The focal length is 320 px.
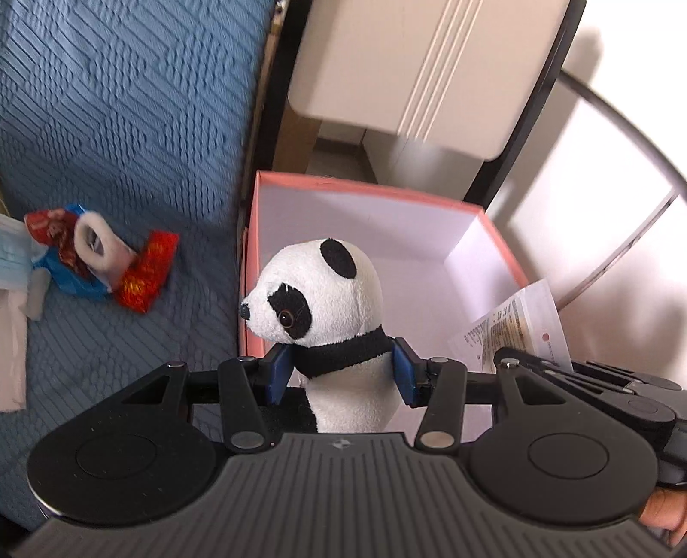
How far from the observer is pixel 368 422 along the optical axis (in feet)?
0.421

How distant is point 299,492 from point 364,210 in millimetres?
367

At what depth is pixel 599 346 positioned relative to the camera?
335 millimetres

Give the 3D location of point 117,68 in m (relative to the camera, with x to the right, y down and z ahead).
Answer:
(-0.227, -0.203, 0.215)

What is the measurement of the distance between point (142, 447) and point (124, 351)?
0.954 feet

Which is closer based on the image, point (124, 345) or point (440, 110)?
point (124, 345)

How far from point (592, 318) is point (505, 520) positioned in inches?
17.78

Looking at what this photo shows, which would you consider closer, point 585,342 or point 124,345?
point 124,345

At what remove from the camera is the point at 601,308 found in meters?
0.338

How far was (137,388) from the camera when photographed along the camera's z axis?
7.5cm

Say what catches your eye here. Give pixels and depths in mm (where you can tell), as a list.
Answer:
- pale blue face mask [15, 253]
- pink-rimmed box [472, 265]: 427 mm
- blue bedspread [128, 107]: 249 mm
- toy panda [320, 295]: 123 mm

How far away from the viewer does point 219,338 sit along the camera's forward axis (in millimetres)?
320

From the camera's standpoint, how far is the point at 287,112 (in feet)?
0.994

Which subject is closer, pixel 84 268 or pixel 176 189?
pixel 84 268

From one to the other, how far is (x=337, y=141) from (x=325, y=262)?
1.317 m

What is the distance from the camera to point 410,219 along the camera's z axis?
0.416 metres

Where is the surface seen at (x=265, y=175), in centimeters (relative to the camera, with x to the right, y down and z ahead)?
(-8.0, -9.9, 31.9)

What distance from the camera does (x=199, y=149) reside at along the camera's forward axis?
30.3 cm
